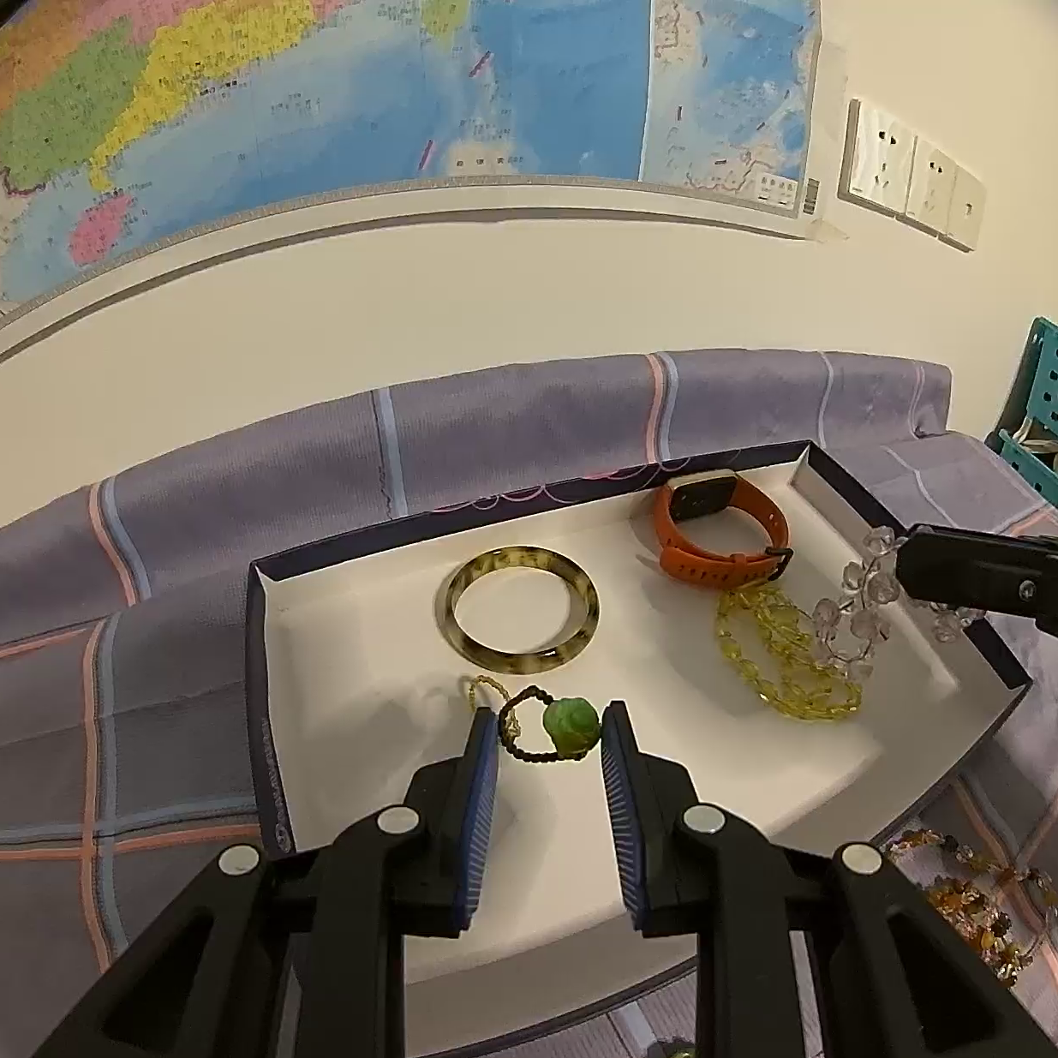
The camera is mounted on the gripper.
If the green bead seen at (570, 720) were laid flat and centered on top of the orange watch seen at (689, 497), would it overhang the edges? -> No
In a NumPy image array indexed as img[row, col] with row 0 at the top, is the row index of the green bead seen at (570, 720) smaller than that of the orange watch seen at (689, 497)? -> No
Treated as a south-up map, would the orange watch seen at (689, 497) lie to the south of the green bead seen at (570, 720)? -> Yes
Which should you avoid if you want the larger object, the green bead seen at (570, 720) or the orange watch seen at (689, 497)? -> The green bead
With only the camera's flash as light, would the orange watch seen at (689, 497) receive less flash light than the green bead seen at (570, 720)? -> Yes
Moving straight from the camera at a steady speed, which of the orange watch seen at (689, 497) or the green bead seen at (570, 720) would be reached sooner? -> The green bead
